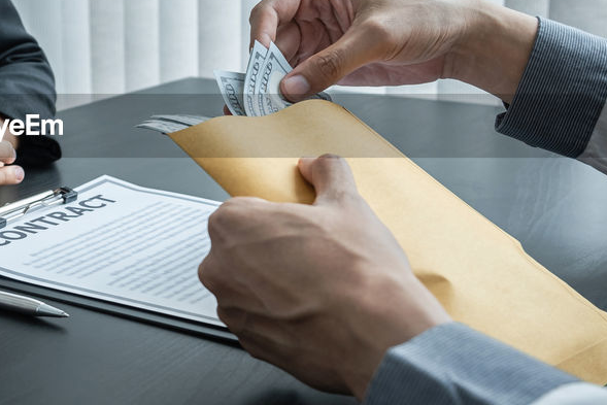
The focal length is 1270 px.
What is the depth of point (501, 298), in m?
0.710
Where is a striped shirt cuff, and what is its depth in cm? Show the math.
Position in the image: (561, 90)
Endpoints: (535, 145), (588, 33)
Apparent size = √((588 - 535)² + (145 - 33)²) = 124 px
True size ≈ 9.6 cm
Distance from the camera = focal length · true size / apparent size = 1270 · 9.6 / 124 = 98.3 cm
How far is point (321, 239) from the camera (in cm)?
67.8
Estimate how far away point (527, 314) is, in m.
0.705
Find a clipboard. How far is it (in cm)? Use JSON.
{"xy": [43, 291], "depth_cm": 81.3}
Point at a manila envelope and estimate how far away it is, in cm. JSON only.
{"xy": [428, 235], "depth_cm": 73.3}
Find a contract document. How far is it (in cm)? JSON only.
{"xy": [103, 249], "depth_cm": 88.1}
